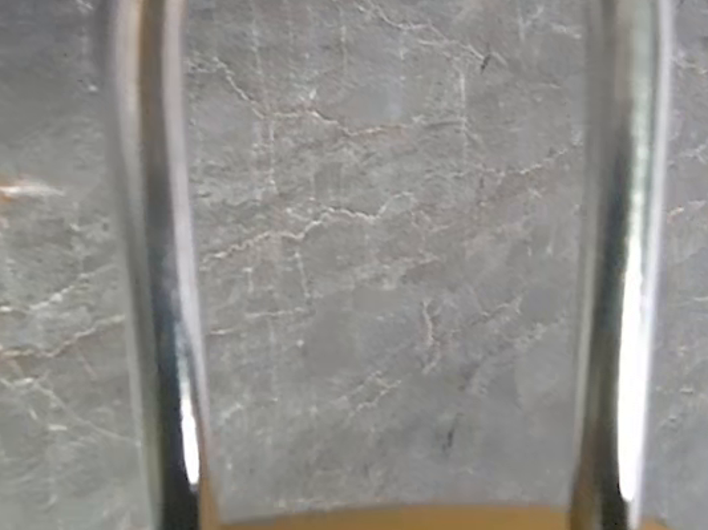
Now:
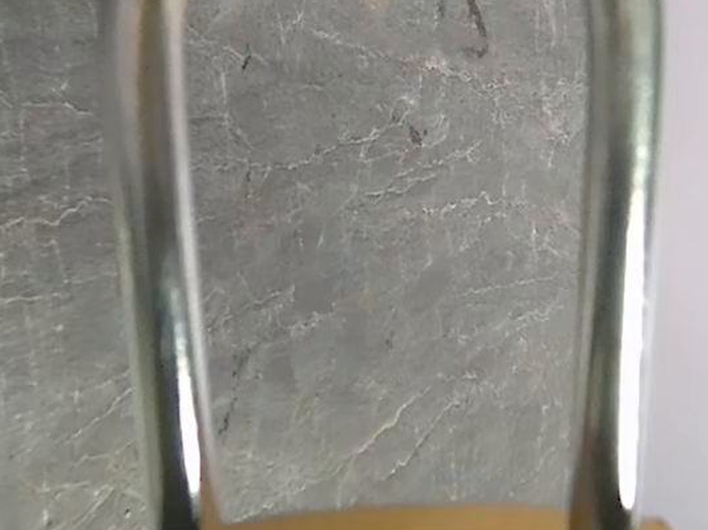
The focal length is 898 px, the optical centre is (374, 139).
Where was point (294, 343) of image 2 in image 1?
[518, 356]
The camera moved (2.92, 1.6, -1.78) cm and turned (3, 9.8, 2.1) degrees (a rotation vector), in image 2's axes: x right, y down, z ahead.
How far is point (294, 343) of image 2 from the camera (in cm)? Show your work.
Same point in image 1: (518, 356)
Lens distortion: small, but non-square pixels can throw off triangulation
Estimated depth: about 33.2 cm
